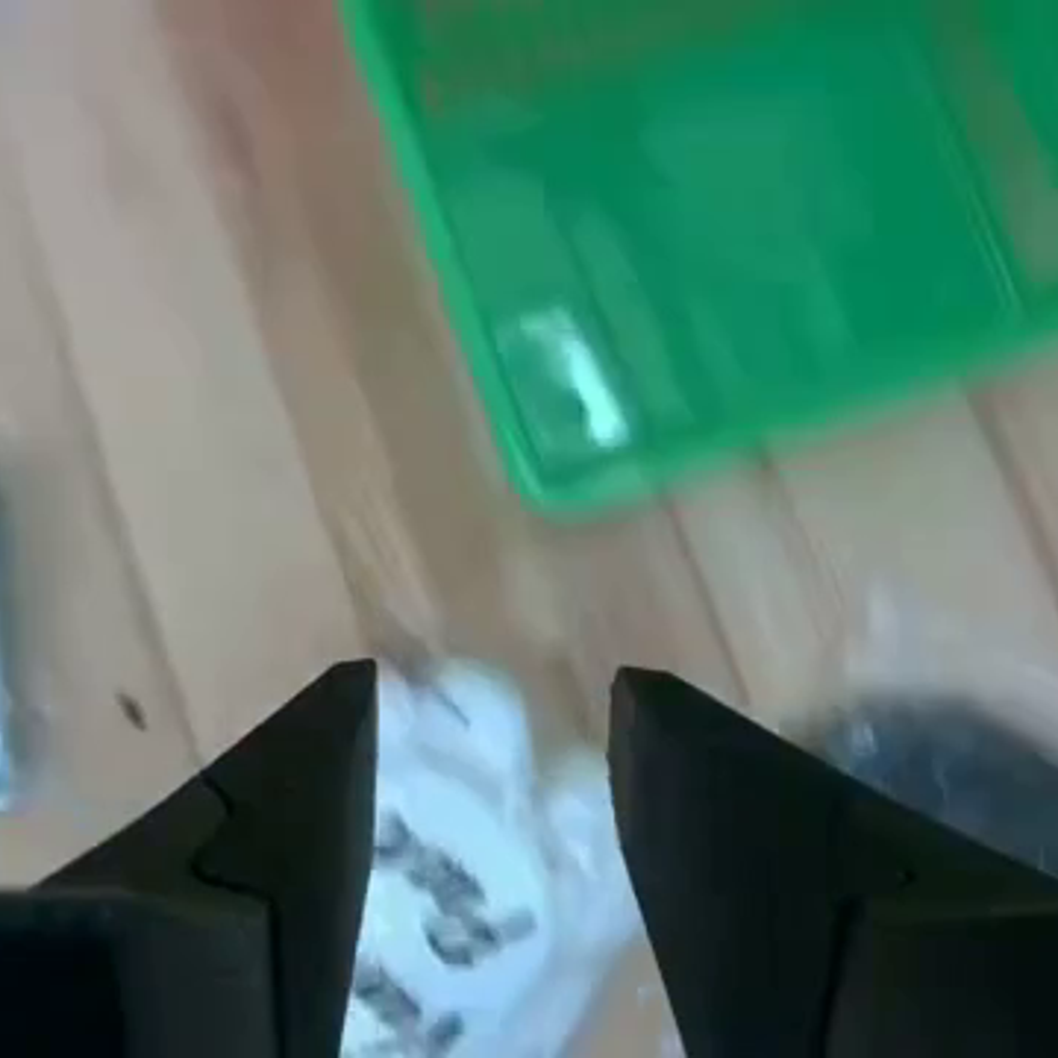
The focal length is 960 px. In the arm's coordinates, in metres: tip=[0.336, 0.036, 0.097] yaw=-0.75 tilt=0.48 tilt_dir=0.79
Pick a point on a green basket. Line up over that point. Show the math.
Green basket: at (777, 204)
Going straight down, the gripper lands at: (451, 672)
Offset right in the image ≈ 0.080 m
Offset up in the image ≈ 0.111 m
Image right, in the arm's axes = (cos(yaw), sin(yaw)) = (cos(-0.75), sin(-0.75)) = (0.732, -0.682)
Image up, in the arm's axes = (-sin(yaw), cos(yaw)) = (0.682, 0.732)
Move = offset right × image right + offset up × image up = 0.080 × (0.732, -0.682) + 0.111 × (0.682, 0.732) = (0.134, 0.027) m
Goal = tip + move = (0.336, 0.036) + (0.134, 0.027) = (0.470, 0.063) m
Distance to move = √(0.134² + 0.027²) = 0.137 m
Lined up before the move (within 0.02 m)? 0.137 ≥ 0.02, so no
